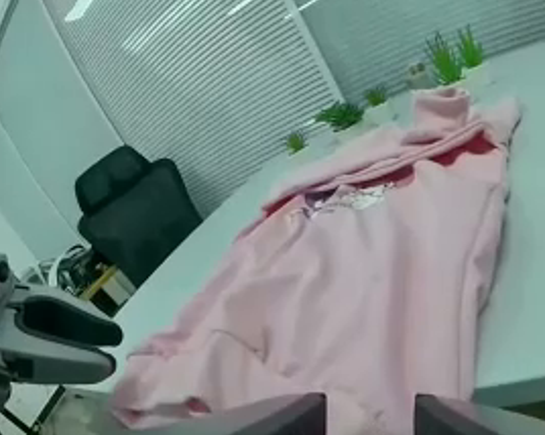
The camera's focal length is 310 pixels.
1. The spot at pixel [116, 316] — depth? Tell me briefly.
Depth: 59.0 centimeters.
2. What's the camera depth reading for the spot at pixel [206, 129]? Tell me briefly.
Its depth is about 139.2 centimeters.
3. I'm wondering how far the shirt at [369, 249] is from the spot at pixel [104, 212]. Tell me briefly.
approx 144.6 centimeters
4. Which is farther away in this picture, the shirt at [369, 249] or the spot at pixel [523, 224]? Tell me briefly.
The shirt at [369, 249] is more distant.
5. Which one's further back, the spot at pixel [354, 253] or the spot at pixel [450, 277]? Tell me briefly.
The spot at pixel [354, 253], it's more distant.
